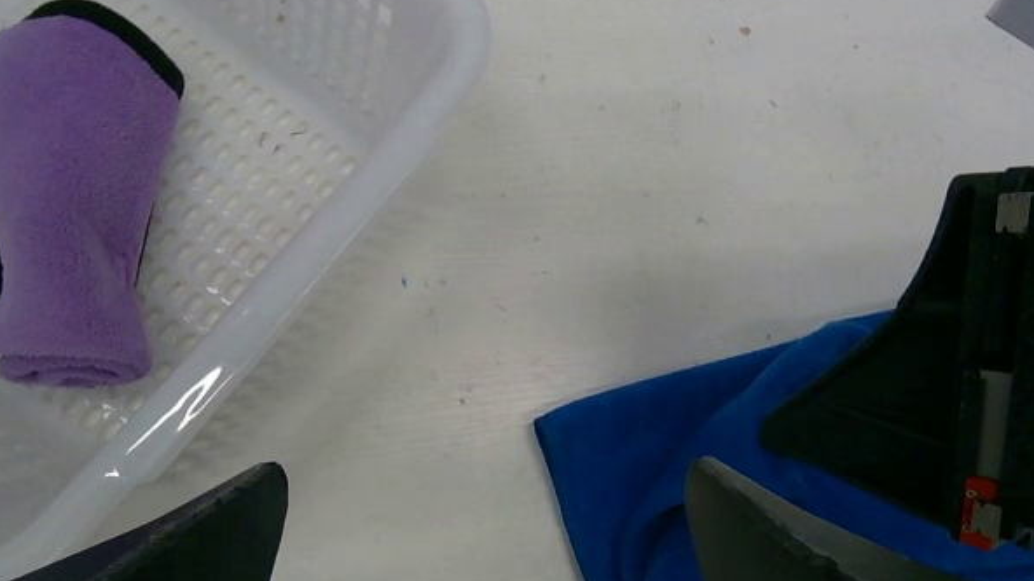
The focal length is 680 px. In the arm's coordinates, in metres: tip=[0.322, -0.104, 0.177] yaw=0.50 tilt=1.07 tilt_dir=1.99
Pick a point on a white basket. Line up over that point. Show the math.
White basket: pixel (325, 49)
Spot straight below the gripper: (445, 489)
Gap right in the image ≈ -0.061 m
Gap up in the image ≈ 0.188 m
Image right, in the arm's axes = (cos(yaw), sin(yaw)) = (cos(0.50), sin(0.50)) = (0.878, 0.479)
Image up, in the arm's axes = (-sin(yaw), cos(yaw)) = (-0.479, 0.878)
Move = gap right × image right + gap up × image up = -0.061 × (0.878, 0.479) + 0.188 × (-0.479, 0.878) = (-0.144, 0.136) m
Goal = tip + move = (0.322, -0.104) + (-0.144, 0.136) = (0.178, 0.032) m
Length of the move = √((-0.144)² + 0.136²) = 0.198 m
Already lined up (within 0.02 m)? 0.198 ≥ 0.02, so no
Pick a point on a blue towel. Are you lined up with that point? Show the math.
Blue towel: pixel (620, 447)
Spot straight below the gripper: (445, 489)
Gap right in the image ≈ 0.079 m
Gap up in the image ≈ 0.019 m
Image right, in the arm's axes = (cos(yaw), sin(yaw)) = (cos(0.50), sin(0.50)) = (0.878, 0.479)
Image up, in the arm's axes = (-sin(yaw), cos(yaw)) = (-0.479, 0.878)
Move = gap right × image right + gap up × image up = 0.079 × (0.878, 0.479) + 0.019 × (-0.479, 0.878) = (0.060, 0.055) m
Goal = tip + move = (0.322, -0.104) + (0.060, 0.055) = (0.382, -0.049) m
Length of the move = √(0.060² + 0.055²) = 0.081 m
Lined up (within 0.02 m)? 0.081 ≥ 0.02, so no
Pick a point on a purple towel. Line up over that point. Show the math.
Purple towel: pixel (72, 93)
Spot straight below the gripper: (445, 489)
Gap right in the image ≈ -0.146 m
Gap up in the image ≈ 0.140 m
Image right, in the arm's axes = (cos(yaw), sin(yaw)) = (cos(0.50), sin(0.50)) = (0.878, 0.479)
Image up, in the arm's axes = (-sin(yaw), cos(yaw)) = (-0.479, 0.878)
Move = gap right × image right + gap up × image up = -0.146 × (0.878, 0.479) + 0.140 × (-0.479, 0.878) = (-0.195, 0.053) m
Goal = tip + move = (0.322, -0.104) + (-0.195, 0.053) = (0.127, -0.051) m
Length of the move = √((-0.195)² + 0.053²) = 0.202 m
Already lined up (within 0.02 m)? 0.202 ≥ 0.02, so no
